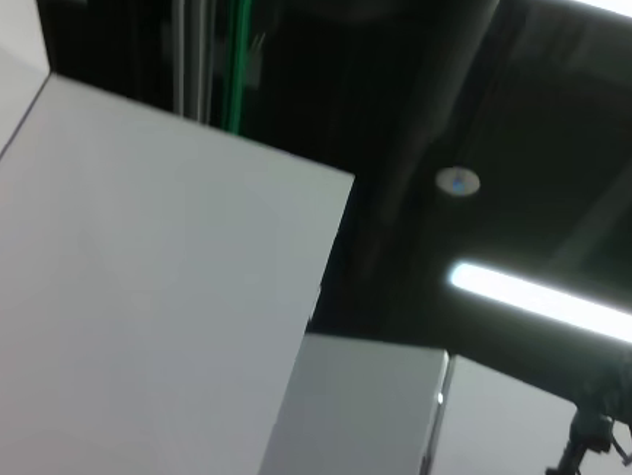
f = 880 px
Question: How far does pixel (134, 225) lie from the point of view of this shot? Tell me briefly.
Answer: I'd estimate 99 cm.

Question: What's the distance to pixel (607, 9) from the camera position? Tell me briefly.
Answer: Approximately 261 cm.

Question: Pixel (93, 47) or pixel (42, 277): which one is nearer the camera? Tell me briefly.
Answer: pixel (42, 277)

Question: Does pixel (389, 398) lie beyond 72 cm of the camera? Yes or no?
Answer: yes

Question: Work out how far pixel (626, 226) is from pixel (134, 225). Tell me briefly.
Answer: I get 341 cm.

